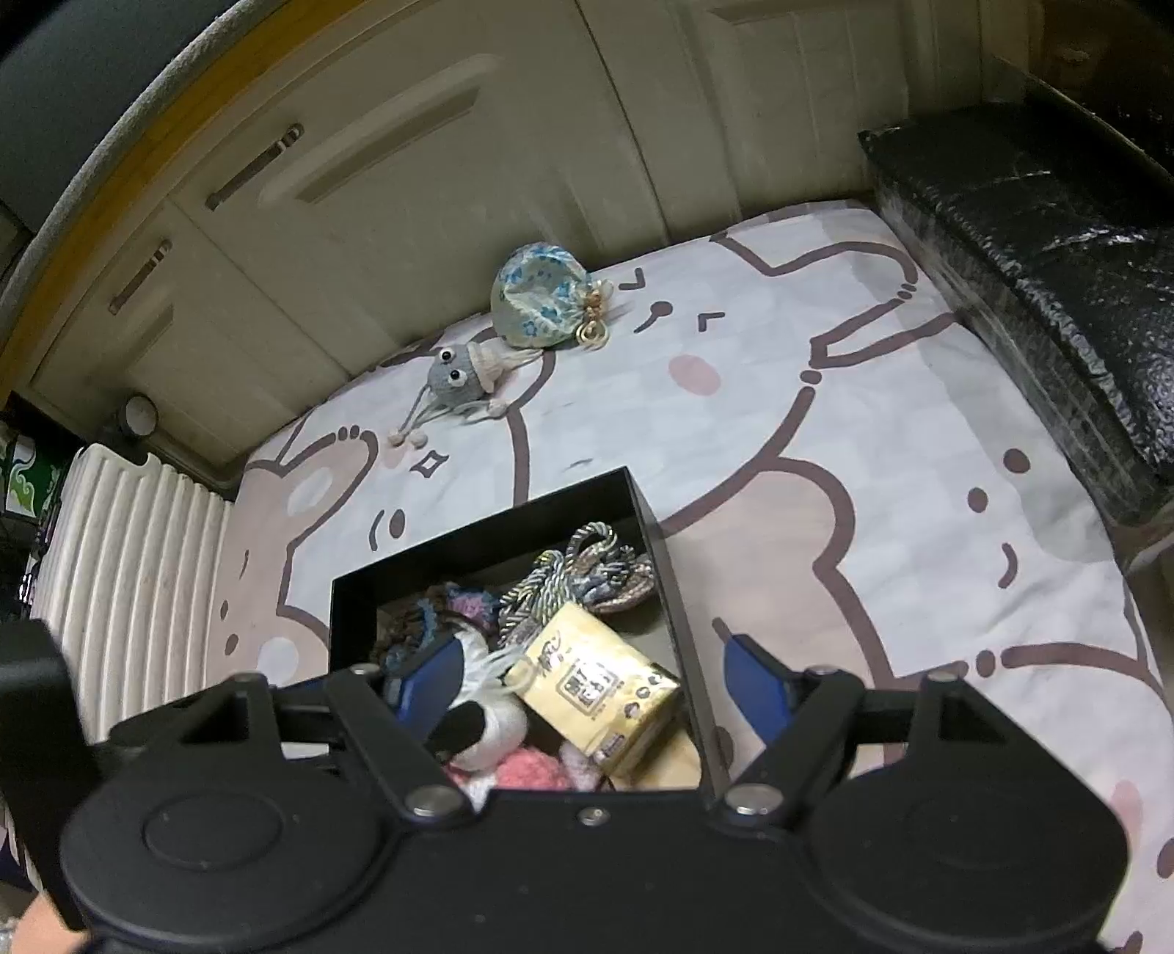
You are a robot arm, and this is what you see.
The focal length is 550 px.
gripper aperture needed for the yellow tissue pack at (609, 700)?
Approx. 5.1 centimetres
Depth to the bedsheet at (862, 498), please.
Approx. 28.7 centimetres
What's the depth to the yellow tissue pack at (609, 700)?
Approx. 23.1 centimetres
